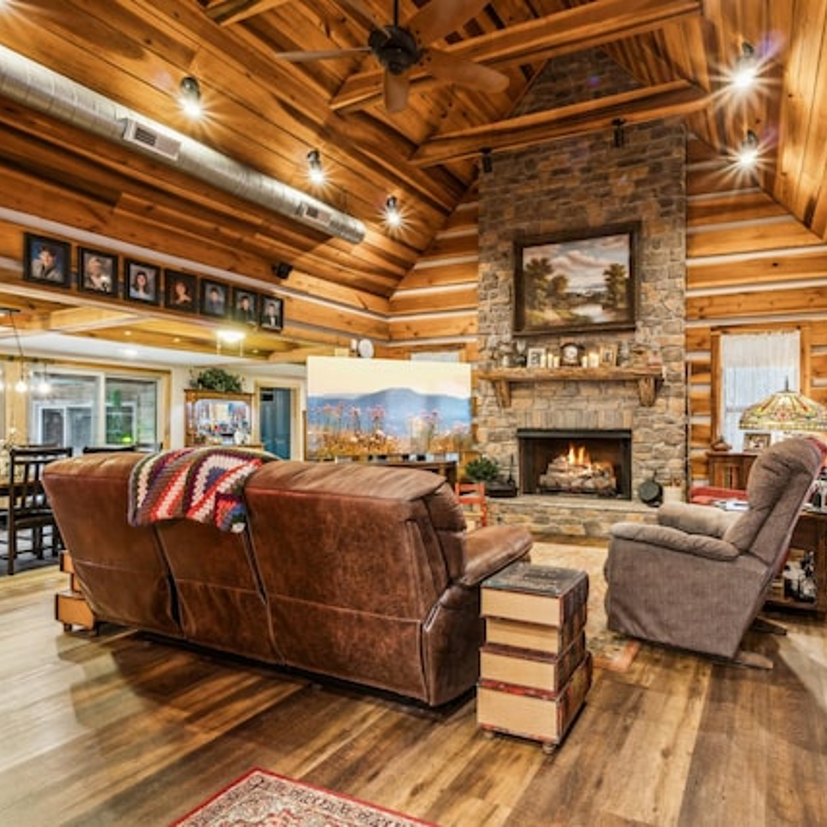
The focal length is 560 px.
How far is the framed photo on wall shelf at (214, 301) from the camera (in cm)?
538.9
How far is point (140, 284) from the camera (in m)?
4.727
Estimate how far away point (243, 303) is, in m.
5.682
